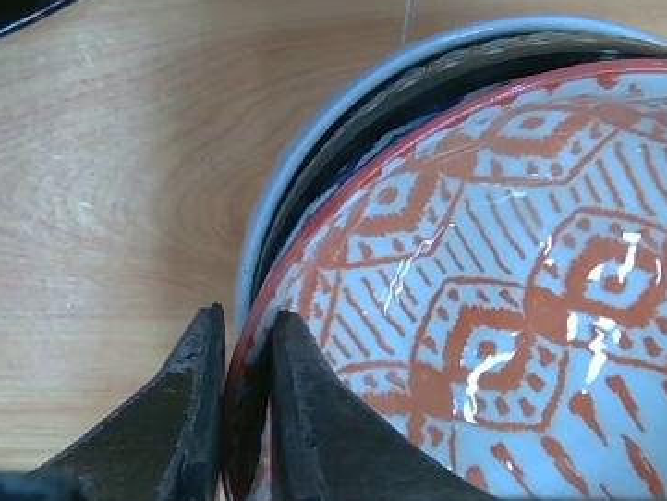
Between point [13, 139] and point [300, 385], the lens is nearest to point [300, 385].
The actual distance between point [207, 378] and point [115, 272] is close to 11.4 centimetres.
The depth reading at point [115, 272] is 21.3 centimetres.
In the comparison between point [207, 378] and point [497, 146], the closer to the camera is point [207, 378].
